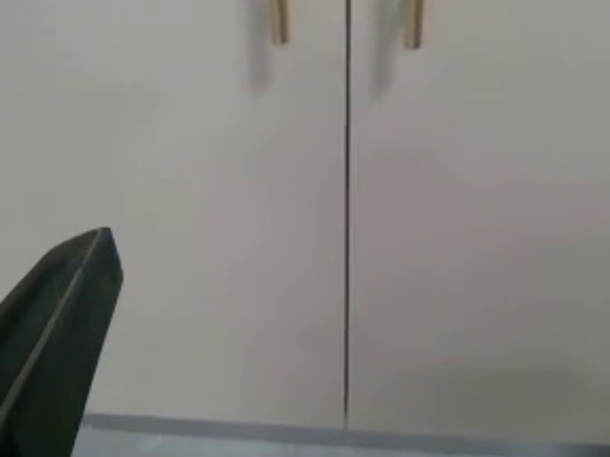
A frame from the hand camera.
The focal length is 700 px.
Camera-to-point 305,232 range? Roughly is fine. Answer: About 523 mm
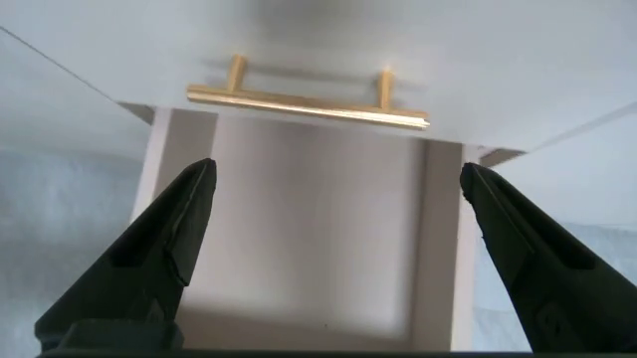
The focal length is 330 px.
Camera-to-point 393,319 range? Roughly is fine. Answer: About 443 mm
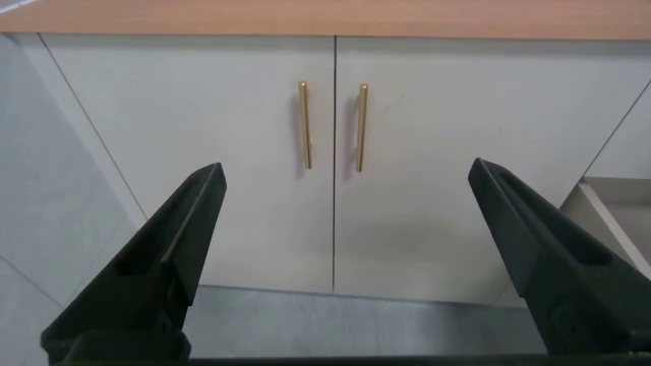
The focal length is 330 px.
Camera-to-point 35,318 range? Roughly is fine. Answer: About 480 mm
